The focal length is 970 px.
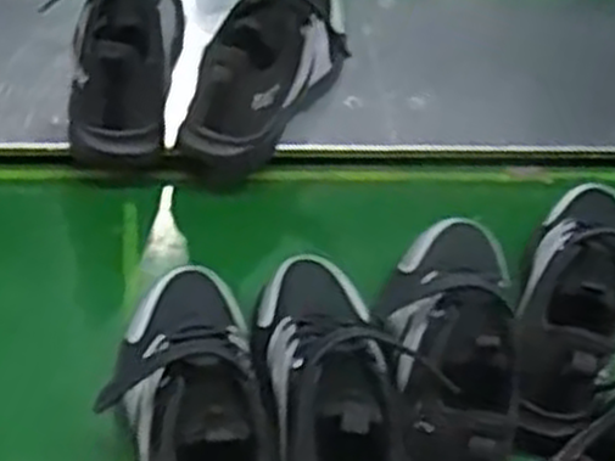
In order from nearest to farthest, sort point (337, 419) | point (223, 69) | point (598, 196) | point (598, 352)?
point (337, 419) → point (598, 352) → point (223, 69) → point (598, 196)

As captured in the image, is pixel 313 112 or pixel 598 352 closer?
pixel 598 352

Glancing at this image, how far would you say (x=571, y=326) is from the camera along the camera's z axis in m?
0.66

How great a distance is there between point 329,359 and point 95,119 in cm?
29.3

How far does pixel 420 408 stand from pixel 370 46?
0.42 meters

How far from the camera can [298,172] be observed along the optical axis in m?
0.84

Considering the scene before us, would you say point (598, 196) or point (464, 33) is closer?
point (598, 196)

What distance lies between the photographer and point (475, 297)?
700 millimetres

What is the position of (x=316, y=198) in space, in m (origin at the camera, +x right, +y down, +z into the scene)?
(0.007, -0.027, 0.839)

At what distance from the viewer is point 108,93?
29.11 inches

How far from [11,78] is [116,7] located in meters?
0.13

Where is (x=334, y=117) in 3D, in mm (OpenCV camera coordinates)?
(23, -100, 866)

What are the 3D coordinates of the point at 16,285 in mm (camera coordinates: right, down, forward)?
(-225, 42, 738)

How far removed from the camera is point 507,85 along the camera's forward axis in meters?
1.03

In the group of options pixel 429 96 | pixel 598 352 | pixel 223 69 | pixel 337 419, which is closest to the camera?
pixel 337 419

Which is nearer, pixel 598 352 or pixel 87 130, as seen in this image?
pixel 598 352

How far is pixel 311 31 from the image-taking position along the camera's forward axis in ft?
2.71

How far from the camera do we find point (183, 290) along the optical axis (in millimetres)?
688

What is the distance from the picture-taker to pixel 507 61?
104.9cm

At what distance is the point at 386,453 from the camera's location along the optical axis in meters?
0.57

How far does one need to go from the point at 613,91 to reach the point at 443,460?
0.65 meters

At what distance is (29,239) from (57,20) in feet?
0.70

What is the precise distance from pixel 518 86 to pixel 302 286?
439 millimetres
